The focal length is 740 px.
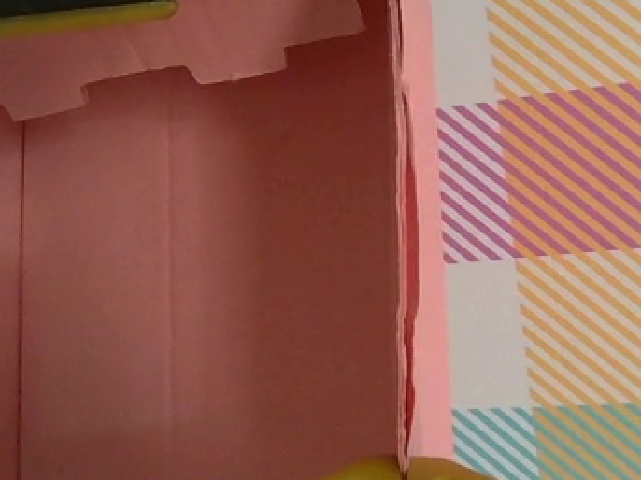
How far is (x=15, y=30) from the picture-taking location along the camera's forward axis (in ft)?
0.320

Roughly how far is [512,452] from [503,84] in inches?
8.24

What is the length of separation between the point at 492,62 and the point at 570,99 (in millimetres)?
45

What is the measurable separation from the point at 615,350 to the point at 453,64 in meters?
0.178

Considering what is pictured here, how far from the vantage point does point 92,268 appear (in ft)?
0.515

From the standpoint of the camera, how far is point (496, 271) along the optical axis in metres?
0.400

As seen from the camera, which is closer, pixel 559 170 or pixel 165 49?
pixel 165 49

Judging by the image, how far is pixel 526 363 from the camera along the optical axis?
15.93 inches

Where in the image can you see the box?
(180,337)

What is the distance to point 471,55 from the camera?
38.1 cm

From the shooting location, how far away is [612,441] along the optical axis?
39.6 cm

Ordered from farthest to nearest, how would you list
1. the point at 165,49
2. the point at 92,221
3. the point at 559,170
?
the point at 559,170
the point at 92,221
the point at 165,49

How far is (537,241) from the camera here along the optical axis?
1.276 ft

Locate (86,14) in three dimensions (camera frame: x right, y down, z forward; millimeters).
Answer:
(-30, -30, 99)

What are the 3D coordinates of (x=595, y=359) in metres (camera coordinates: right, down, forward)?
(0.150, 0.066, 0.390)

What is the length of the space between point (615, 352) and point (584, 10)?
181mm

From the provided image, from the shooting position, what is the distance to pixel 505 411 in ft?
1.359
